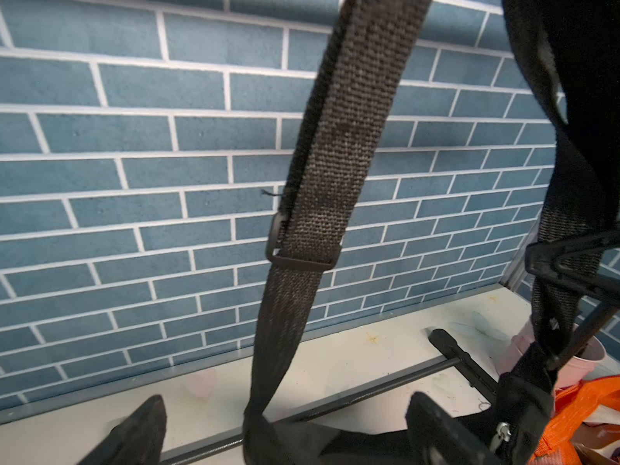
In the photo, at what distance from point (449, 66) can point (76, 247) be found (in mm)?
537

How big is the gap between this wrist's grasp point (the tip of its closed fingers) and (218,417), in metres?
0.354

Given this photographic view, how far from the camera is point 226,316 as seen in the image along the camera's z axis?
1.420ft

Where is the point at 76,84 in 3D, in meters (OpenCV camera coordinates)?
(-0.222, -0.132, 0.236)

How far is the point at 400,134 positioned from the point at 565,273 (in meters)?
0.296

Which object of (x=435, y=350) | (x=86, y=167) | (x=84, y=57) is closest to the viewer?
(x=84, y=57)

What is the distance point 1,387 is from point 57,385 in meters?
0.065

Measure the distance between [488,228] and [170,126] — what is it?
663mm

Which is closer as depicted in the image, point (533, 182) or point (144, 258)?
point (144, 258)

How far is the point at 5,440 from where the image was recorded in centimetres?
28.7

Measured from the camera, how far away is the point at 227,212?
0.353 m

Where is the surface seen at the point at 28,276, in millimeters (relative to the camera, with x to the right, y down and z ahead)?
(-344, 50, 284)

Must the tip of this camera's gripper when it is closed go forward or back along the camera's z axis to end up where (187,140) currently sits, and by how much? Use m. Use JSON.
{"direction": "forward", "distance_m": 0.204}

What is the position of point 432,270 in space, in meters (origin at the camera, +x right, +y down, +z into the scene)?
(0.277, 0.084, 0.623)

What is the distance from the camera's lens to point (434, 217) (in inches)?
21.14

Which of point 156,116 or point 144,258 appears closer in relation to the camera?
point 156,116

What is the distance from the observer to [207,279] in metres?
0.387

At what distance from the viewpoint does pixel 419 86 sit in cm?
38.7

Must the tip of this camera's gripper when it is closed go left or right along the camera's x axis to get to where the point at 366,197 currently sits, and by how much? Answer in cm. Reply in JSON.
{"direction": "right", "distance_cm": 9.8}

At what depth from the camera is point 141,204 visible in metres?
0.304

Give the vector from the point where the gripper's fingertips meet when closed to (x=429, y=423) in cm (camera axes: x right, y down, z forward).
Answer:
(4.4, -0.3, -1.4)

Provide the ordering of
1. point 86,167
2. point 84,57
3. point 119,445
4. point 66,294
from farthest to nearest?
point 66,294 > point 86,167 > point 84,57 > point 119,445

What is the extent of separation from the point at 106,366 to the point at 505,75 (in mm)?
758

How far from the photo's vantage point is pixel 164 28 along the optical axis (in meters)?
0.246

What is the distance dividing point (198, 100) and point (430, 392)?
53.9 centimetres

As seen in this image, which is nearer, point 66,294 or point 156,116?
point 156,116

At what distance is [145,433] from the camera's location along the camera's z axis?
2.76 inches
